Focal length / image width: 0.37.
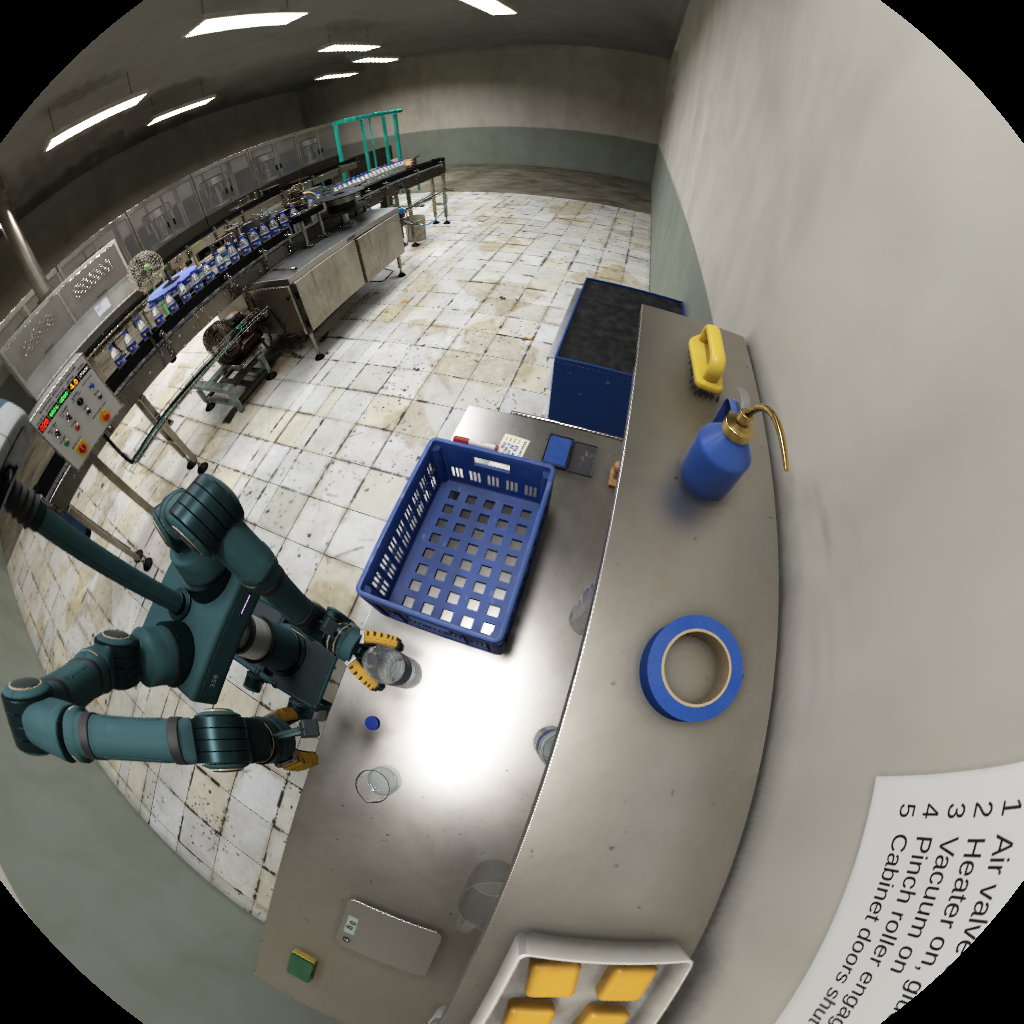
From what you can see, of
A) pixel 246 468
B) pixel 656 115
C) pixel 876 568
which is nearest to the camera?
pixel 876 568

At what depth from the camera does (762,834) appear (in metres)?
0.23

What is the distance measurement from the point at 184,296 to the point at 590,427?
2.69m

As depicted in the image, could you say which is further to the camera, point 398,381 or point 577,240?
point 577,240

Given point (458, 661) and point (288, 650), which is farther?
point (288, 650)

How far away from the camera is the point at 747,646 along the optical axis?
14.13 inches

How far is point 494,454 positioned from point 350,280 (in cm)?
285.7

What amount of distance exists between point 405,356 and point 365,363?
1.056ft

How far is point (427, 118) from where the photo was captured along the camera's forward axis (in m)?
6.33

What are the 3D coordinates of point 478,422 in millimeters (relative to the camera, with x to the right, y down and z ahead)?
(-100, -267, 1110)

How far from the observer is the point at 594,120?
18.721 feet

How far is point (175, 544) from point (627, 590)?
0.85m

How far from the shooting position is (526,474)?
0.87 metres

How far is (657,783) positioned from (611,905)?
5.82 inches

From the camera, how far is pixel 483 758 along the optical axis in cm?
67.3

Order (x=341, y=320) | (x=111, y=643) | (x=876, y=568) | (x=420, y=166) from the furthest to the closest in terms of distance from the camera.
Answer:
(x=420, y=166), (x=341, y=320), (x=111, y=643), (x=876, y=568)

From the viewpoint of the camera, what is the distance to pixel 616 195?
5.60m

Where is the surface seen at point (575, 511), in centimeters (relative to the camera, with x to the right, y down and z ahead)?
(16.2, -0.1, 96.2)

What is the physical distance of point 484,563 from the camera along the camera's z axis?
879mm

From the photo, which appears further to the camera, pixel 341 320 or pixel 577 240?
pixel 577 240

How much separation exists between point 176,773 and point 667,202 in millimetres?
5837

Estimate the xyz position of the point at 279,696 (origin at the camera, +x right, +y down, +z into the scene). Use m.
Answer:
(-1.145, 0.908, 1.476)

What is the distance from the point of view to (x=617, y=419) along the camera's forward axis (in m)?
1.31
